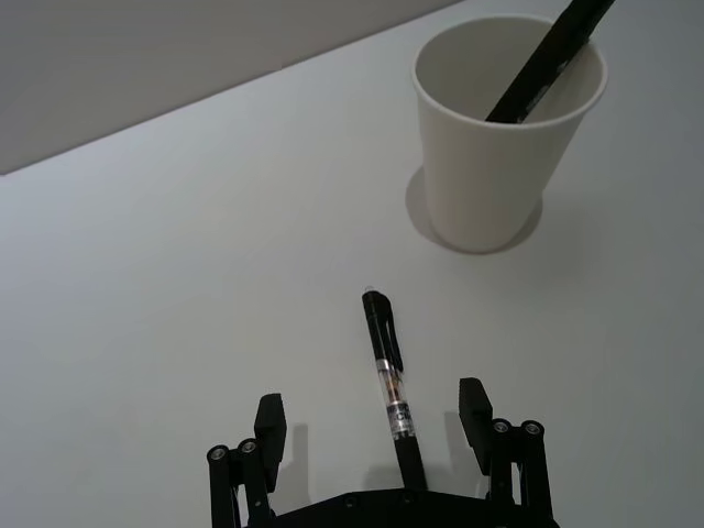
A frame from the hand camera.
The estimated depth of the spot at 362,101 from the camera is 37 cm.
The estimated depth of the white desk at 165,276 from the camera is 29 cm.
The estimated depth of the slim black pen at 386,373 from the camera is 24 cm.
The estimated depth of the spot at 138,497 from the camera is 22 cm.
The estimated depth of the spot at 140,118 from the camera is 38 cm.
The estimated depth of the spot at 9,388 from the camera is 26 cm.
